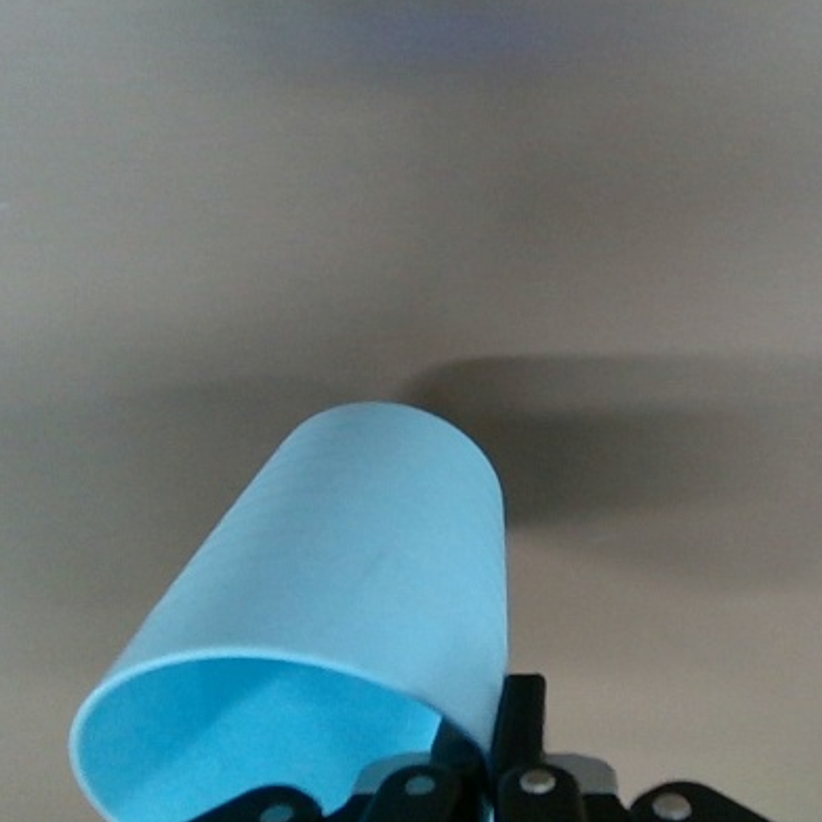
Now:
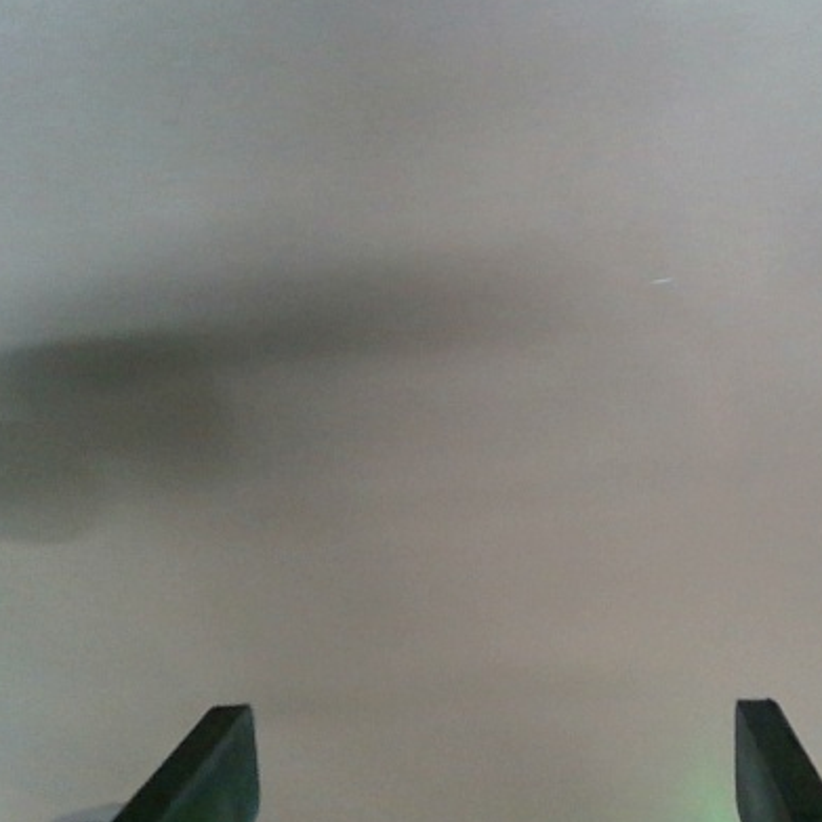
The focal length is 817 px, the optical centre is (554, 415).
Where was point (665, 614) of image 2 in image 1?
hidden
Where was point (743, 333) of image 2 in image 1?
[156, 309]
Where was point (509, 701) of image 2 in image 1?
[85, 814]
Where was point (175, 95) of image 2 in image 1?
out of view
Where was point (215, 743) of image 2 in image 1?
on the gripper
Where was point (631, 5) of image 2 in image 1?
out of view
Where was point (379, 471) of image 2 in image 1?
out of view
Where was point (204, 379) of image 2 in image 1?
out of view
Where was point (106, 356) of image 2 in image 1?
out of view
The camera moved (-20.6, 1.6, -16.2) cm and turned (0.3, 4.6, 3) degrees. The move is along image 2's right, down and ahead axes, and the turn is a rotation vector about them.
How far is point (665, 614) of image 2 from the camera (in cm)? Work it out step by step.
In image 1: hidden, so can't triangulate
Depth by eye ≈ 46.4 cm
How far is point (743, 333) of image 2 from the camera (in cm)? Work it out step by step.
In image 1: (156, 309)
Lens distortion: small
Without the rotation = (156, 309) rotated by (-0.3, -4.6, -3) degrees = (66, 332)
Disparity in x = 66 - 743 = -677 px
Pixels from centre = 66 - 554 = -488 px
Depth = (focal length * move right - pixels from centre * move ahead) / disparity = (817 * (-20.6) - (-488) * (-16.2)) / (-677) = (-16830.2 - 7905.6) / (-677) = -24735.8 / (-677) = 36.5 cm
